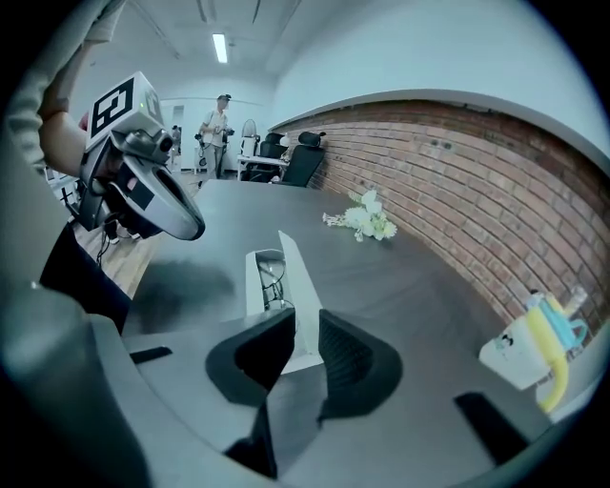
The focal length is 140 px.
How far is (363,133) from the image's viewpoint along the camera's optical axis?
84.9 centimetres

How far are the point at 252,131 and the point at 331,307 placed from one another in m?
2.866

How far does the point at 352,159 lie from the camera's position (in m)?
0.982

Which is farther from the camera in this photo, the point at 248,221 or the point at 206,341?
the point at 248,221

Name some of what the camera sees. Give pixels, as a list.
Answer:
- raised lid [297,286]
- standing person [217,133]
- glasses [271,276]

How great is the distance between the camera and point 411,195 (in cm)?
63.0

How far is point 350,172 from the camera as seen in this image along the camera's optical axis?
1016mm

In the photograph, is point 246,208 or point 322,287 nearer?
point 322,287

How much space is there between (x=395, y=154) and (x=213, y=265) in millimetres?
971

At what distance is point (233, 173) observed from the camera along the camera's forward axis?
3.590 meters

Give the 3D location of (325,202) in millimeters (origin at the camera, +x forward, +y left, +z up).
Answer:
(579, -77, 166)

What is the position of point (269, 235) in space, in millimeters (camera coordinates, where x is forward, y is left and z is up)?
(290, 77, 14)

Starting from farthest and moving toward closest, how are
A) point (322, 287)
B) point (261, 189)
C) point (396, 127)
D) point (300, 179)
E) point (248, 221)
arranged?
1. point (300, 179)
2. point (396, 127)
3. point (261, 189)
4. point (248, 221)
5. point (322, 287)

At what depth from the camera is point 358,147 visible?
2.976 ft

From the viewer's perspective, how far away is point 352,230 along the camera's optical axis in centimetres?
40.6

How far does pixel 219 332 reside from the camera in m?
0.122

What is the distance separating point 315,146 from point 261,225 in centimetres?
125.4

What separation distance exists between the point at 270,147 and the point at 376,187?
5.724 ft
